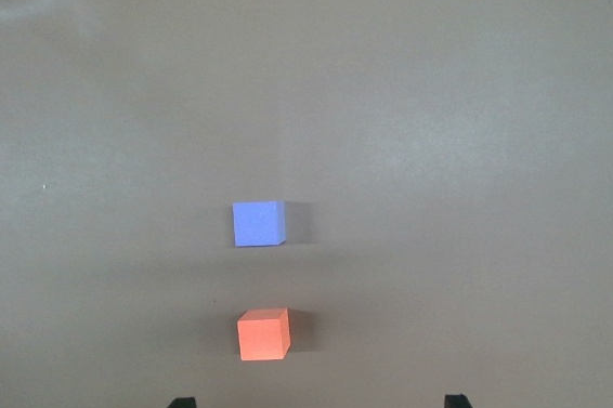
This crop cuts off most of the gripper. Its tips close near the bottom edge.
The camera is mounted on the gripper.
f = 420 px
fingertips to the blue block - 17.1 inches
